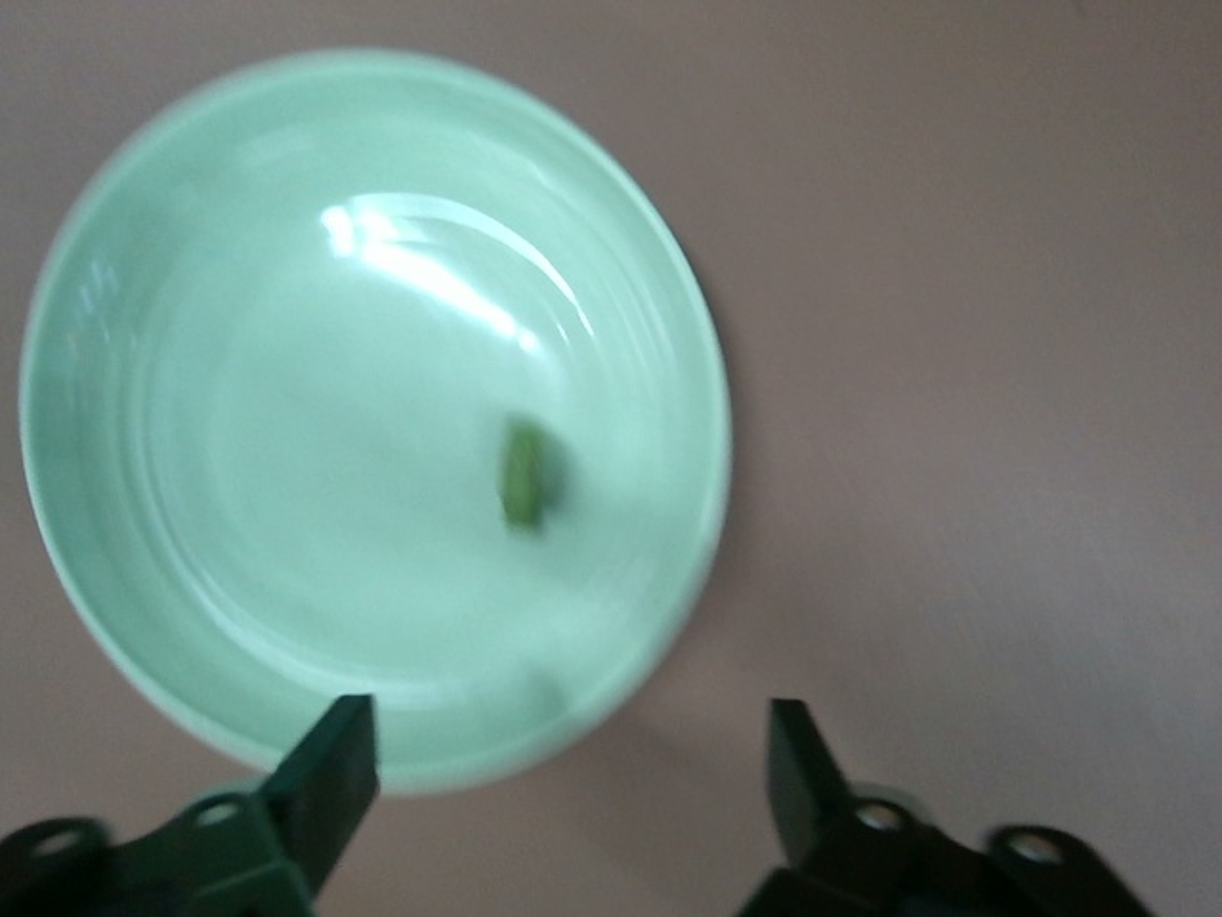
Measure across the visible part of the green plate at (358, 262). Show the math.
Physical size ≈ 19.9 cm
Opposite edges: (25, 350), (725, 483)
Size in pixels = √((725 − 25)² + (483 − 350)²) = 713 px
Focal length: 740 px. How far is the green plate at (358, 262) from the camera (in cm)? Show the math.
Distance from the camera = focal length × physical size / size in pixels = 740 × 19.9 / 713 = 20.7 cm
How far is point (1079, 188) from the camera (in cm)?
20.9
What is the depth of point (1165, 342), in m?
0.211
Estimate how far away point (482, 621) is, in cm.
22.6
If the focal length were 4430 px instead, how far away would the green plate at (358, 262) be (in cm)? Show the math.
Distance from the camera = focal length × physical size / size in pixels = 4430 × 19.9 / 713 = 123.6 cm
